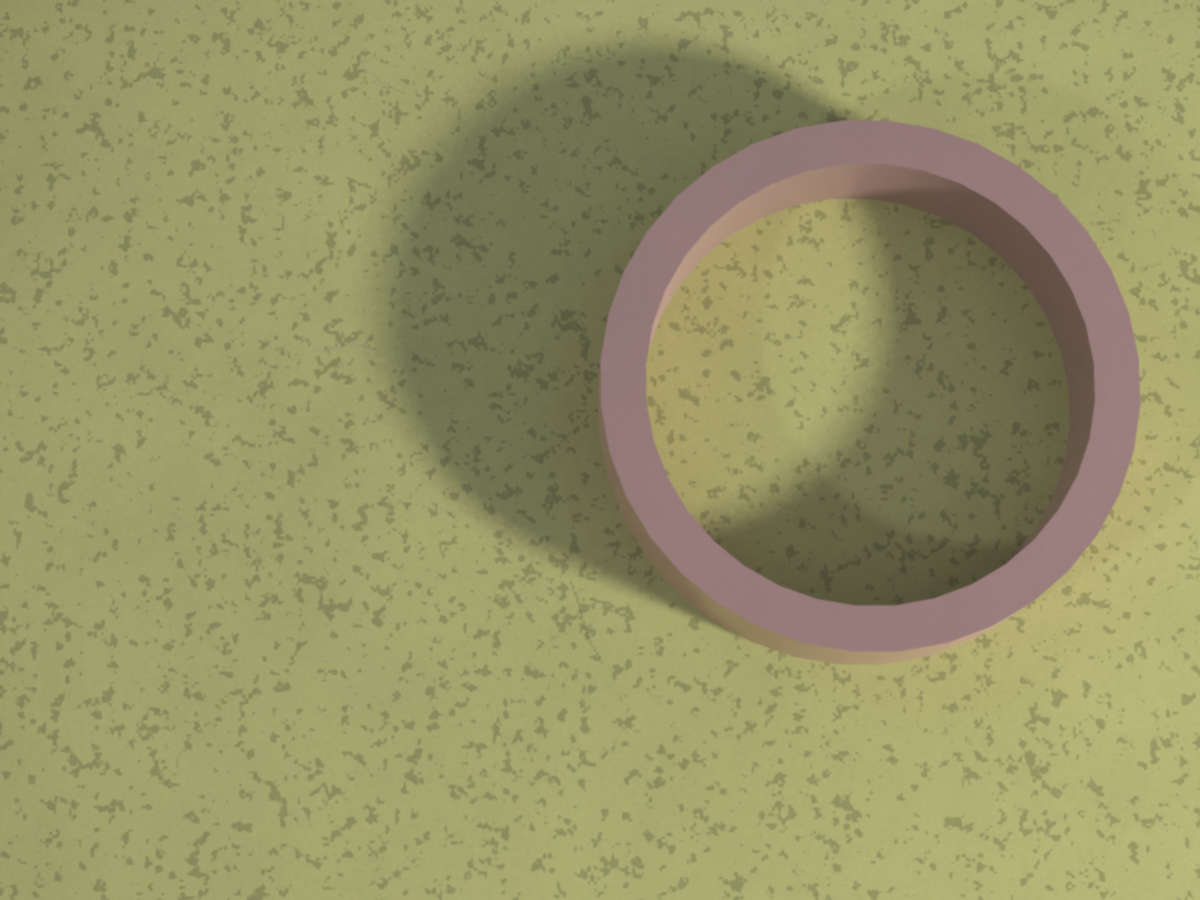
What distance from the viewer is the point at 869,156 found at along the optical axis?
49.7cm

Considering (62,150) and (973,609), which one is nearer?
(973,609)

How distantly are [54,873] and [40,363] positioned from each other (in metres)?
0.089

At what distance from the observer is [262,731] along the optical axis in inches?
19.82

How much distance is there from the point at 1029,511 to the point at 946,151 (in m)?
0.066

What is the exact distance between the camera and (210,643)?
0.506m

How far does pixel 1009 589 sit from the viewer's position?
48.6 cm

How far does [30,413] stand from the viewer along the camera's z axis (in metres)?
0.512

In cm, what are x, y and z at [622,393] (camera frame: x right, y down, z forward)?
(0.4, -1.0, 49.0)

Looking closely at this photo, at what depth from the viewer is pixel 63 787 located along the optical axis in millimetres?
501

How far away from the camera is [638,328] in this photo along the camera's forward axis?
0.492 m

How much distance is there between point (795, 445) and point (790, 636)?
0.143 ft

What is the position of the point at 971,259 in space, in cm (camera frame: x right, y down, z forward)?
(6.6, -3.4, 51.9)

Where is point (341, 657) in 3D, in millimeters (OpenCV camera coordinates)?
(-45, 36, 506)

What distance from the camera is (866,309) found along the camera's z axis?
0.518 m

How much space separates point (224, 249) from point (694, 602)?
10.4cm

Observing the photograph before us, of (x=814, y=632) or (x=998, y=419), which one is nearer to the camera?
(x=814, y=632)

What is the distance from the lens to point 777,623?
48.4cm

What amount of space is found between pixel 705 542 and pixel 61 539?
0.114 metres
